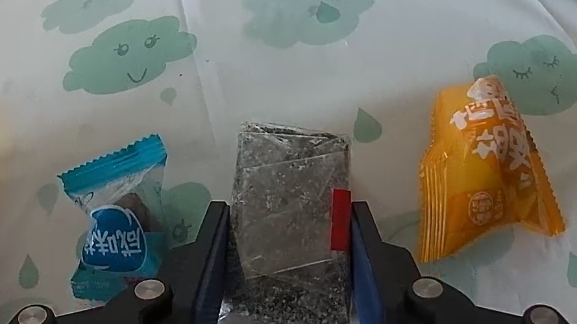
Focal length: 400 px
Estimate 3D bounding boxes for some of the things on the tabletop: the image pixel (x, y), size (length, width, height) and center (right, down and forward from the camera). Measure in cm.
1. orange snack packet: [481, 170], [6.6, 5.2, 3.7], [6.9, 0.4, 12.2] cm

